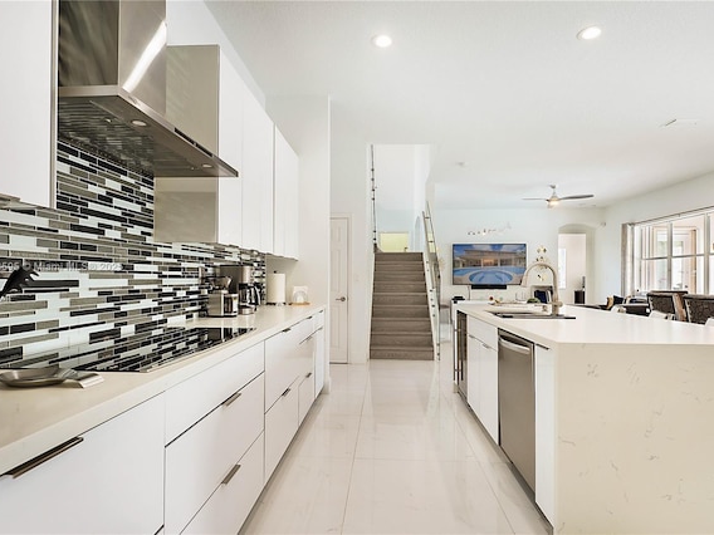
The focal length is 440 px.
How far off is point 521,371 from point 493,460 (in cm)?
81

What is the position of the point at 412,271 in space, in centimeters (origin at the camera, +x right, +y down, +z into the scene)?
(104, 8, 811)

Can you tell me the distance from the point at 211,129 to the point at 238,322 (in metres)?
1.10

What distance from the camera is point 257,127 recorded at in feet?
10.1

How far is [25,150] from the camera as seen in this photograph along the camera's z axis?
43.7 inches

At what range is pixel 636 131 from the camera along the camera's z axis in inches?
211

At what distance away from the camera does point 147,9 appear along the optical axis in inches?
68.8

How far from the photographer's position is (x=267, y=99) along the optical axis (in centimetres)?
460

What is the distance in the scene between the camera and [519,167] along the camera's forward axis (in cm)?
731

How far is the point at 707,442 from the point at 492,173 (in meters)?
6.56

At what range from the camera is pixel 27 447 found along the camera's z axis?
751 millimetres

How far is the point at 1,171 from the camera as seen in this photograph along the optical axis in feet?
3.43

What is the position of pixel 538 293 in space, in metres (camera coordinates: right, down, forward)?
(3.41, 0.48, 8.14)

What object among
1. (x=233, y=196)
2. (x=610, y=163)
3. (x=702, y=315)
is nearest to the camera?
(x=233, y=196)

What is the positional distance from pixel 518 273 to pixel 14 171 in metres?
11.7

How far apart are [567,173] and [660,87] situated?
368cm

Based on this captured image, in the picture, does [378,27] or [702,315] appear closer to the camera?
[378,27]

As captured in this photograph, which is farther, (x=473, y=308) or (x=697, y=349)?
(x=473, y=308)

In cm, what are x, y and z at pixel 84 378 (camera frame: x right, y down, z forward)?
(-67, 27, 109)

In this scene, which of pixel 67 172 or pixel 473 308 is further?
pixel 473 308

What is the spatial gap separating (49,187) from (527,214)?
38.8 ft

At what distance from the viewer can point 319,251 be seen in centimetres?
448

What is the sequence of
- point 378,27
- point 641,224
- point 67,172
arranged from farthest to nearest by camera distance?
1. point 641,224
2. point 378,27
3. point 67,172
